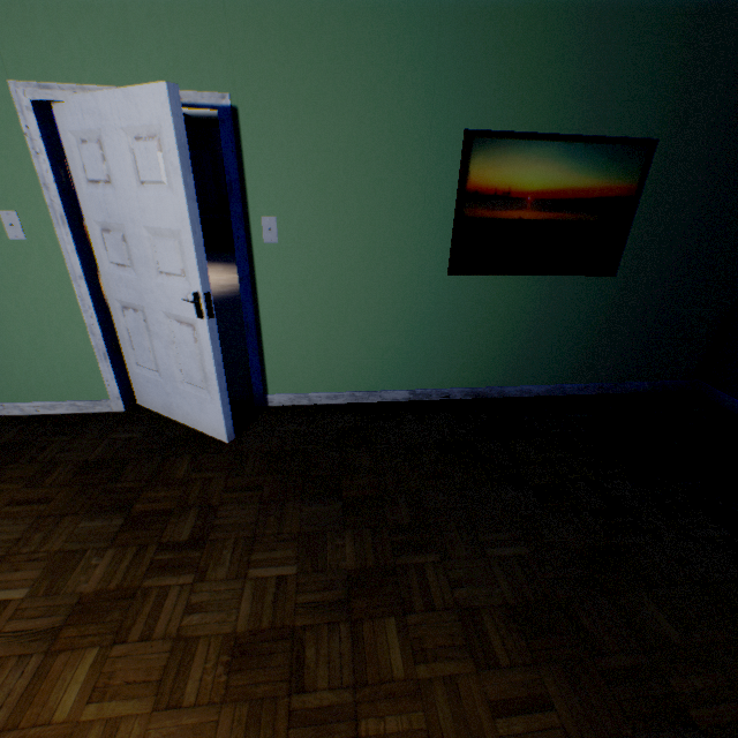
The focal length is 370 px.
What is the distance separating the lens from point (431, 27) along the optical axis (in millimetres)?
2273

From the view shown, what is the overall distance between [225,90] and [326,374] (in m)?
2.07

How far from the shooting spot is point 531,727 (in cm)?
135

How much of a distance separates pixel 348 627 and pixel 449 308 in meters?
2.33

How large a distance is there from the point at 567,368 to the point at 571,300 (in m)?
0.68

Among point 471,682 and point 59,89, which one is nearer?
point 471,682

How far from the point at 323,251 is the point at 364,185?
0.55 meters

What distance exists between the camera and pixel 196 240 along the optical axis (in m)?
2.17

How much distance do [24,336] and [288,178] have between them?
233cm

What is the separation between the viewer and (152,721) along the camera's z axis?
1337 millimetres

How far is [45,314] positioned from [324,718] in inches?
123

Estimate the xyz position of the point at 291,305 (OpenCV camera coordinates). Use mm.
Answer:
(-617, -507, 2926)

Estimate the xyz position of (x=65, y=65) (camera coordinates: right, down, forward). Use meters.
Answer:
(-1.78, -1.78, 2.16)

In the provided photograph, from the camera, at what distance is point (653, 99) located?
2588mm

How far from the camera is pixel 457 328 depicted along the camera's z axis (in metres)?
3.18

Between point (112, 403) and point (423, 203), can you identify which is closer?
point (423, 203)

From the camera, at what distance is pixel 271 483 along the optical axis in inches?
95.3

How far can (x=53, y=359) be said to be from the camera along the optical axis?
9.51 feet

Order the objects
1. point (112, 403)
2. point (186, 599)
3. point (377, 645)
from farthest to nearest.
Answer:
1. point (112, 403)
2. point (186, 599)
3. point (377, 645)

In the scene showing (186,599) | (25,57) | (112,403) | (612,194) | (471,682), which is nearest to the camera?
(471,682)

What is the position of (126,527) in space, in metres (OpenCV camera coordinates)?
(-1.37, 0.90, 2.08)

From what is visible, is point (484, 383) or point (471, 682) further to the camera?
point (484, 383)

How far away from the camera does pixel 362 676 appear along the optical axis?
1478 millimetres
